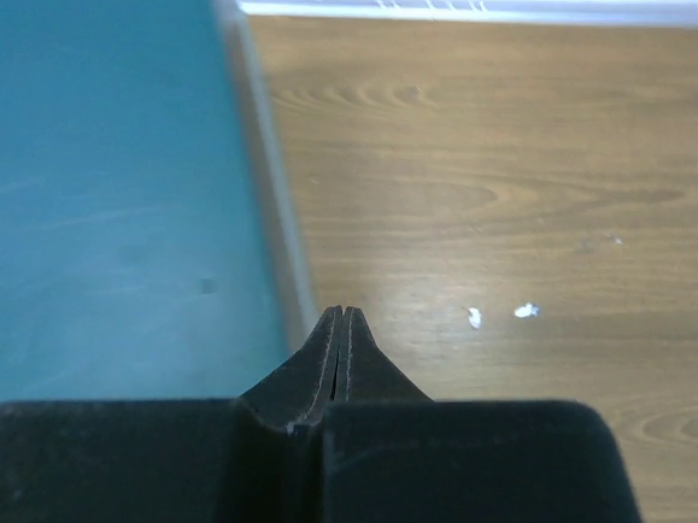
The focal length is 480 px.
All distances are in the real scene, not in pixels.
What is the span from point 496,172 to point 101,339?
269 millimetres

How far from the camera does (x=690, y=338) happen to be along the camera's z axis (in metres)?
0.320

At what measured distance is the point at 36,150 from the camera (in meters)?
0.178

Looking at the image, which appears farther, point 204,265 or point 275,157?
point 275,157

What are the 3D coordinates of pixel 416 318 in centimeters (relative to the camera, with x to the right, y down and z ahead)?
(4.6, 3.9, 32.4)

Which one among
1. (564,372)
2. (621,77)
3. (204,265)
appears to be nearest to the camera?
(204,265)

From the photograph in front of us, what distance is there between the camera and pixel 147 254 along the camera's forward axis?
0.566 ft

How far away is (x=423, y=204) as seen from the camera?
1.088 feet

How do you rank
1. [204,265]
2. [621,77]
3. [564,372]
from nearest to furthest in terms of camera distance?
[204,265], [564,372], [621,77]

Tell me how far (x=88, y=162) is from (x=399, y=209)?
203mm

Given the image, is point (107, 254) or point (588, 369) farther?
point (588, 369)

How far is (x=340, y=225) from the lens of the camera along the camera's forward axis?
0.331m

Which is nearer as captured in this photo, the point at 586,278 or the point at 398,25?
the point at 586,278

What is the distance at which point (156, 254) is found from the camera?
172 mm

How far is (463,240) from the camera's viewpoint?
32.9 cm

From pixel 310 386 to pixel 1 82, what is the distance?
7.15 inches

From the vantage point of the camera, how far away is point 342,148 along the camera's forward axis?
0.336 metres

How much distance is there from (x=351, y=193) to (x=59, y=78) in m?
0.190

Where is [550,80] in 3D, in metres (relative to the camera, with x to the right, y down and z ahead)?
(0.149, -0.134, 0.341)

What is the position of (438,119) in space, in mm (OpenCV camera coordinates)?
(64, -102, 338)

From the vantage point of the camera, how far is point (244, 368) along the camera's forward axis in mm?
166

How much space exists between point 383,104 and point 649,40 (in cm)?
20.8

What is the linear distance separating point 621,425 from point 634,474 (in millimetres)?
32
